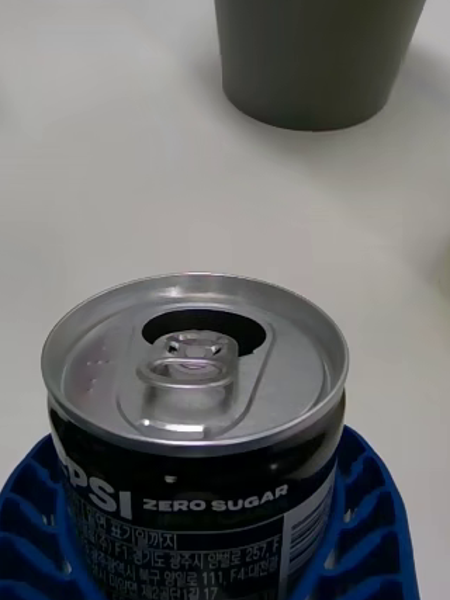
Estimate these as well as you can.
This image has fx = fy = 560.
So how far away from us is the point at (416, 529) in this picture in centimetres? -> 28.5
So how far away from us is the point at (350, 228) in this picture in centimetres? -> 40.1
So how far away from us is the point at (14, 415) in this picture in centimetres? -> 31.0
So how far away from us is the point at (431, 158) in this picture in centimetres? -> 44.4
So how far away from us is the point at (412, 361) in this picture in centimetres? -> 33.9
